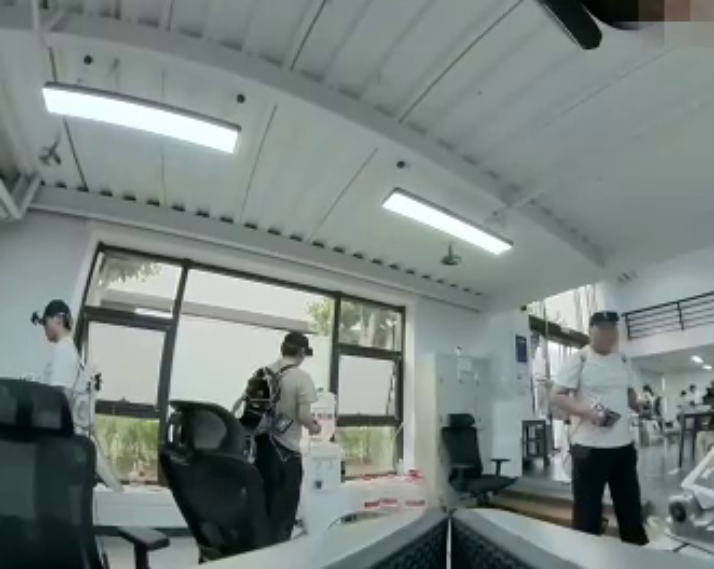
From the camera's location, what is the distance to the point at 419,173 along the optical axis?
276.4cm

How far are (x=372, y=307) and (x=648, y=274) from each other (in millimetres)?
4182

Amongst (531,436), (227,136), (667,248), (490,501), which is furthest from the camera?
(531,436)

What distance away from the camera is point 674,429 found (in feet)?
9.52

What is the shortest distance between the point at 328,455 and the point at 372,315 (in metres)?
2.09

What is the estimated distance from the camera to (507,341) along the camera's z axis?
4896 mm

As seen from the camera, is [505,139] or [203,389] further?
[203,389]

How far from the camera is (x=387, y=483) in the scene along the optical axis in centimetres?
305.1

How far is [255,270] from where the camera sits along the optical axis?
4.04 m

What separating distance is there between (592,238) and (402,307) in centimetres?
272.8

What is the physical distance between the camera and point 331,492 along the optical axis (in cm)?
279.3

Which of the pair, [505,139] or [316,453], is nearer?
[505,139]

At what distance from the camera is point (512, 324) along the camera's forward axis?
196.89 inches

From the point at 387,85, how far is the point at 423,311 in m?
3.13

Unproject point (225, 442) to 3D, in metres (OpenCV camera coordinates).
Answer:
(-0.406, 0.439, 0.890)

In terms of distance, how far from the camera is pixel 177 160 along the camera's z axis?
2.83 metres

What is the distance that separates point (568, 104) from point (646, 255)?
2.25 m

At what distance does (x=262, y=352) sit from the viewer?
3790 mm

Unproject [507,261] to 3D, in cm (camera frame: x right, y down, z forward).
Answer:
(189.3, -35.0, 389.6)

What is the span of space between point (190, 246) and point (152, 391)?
1532mm

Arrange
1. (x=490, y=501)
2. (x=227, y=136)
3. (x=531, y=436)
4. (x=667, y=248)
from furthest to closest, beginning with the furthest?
(x=531, y=436)
(x=490, y=501)
(x=667, y=248)
(x=227, y=136)

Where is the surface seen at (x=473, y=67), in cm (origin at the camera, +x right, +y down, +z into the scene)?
(62.8, -138.3, 183.2)

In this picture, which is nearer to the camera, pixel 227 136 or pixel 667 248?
pixel 227 136
